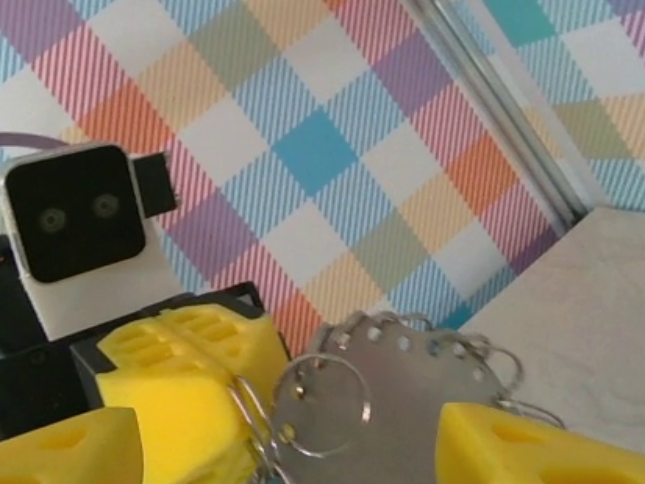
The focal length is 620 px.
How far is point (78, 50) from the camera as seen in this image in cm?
71.8

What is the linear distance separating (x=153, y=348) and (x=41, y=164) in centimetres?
7.4

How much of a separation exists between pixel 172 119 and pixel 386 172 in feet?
0.97

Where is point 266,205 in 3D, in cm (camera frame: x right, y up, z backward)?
(-7.4, 4.9, -80.2)

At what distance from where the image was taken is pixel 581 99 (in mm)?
736

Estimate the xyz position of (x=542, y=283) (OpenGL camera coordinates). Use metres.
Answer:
(0.274, -0.051, -0.791)

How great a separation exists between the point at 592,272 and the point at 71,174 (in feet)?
2.25

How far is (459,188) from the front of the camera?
0.88 m

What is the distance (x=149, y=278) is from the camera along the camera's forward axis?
0.22 m

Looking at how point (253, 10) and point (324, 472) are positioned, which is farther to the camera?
point (253, 10)

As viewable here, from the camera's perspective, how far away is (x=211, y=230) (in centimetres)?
78.6

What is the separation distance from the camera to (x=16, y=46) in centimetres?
69.8

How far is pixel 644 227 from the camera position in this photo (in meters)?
0.76

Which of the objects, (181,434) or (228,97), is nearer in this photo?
(181,434)

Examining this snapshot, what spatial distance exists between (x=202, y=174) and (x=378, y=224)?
25.0 cm

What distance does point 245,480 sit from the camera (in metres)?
0.15

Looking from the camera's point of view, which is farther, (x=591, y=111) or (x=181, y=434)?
(x=591, y=111)
